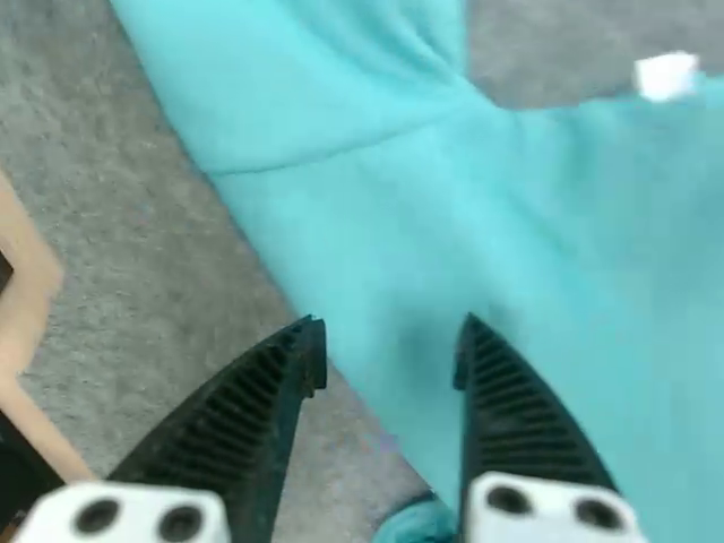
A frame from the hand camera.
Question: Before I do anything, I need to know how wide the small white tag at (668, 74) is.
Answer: 0.02 m

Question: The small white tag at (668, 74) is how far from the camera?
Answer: 0.14 m

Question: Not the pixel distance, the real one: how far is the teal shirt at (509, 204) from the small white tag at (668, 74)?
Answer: 0.06 m

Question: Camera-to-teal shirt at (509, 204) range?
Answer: 0.16 m

